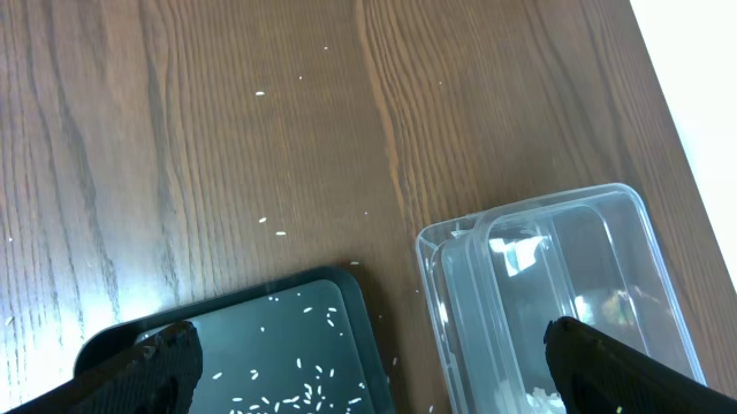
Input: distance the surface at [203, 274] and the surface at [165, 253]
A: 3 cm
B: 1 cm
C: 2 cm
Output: A
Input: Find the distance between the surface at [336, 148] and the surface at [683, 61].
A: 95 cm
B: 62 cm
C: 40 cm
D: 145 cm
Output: C
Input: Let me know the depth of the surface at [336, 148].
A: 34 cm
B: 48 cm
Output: A
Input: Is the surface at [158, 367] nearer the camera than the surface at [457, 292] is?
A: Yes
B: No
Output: A
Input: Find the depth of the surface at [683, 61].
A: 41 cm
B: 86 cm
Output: A
